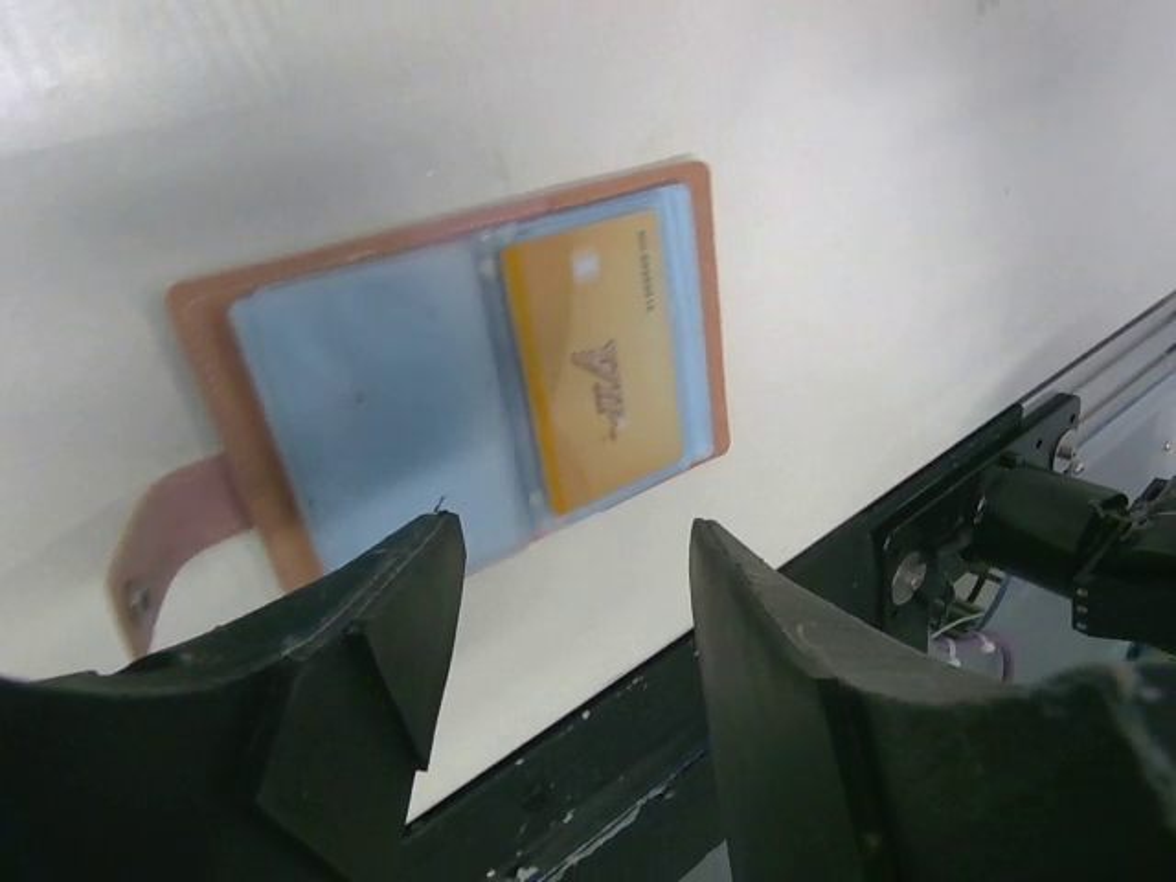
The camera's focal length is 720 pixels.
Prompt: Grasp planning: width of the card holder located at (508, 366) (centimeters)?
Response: 10.0 cm

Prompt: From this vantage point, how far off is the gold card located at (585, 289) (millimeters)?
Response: 210 mm

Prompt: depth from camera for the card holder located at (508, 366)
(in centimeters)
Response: 20.3 cm

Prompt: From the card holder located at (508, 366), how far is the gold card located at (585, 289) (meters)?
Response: 0.033 m

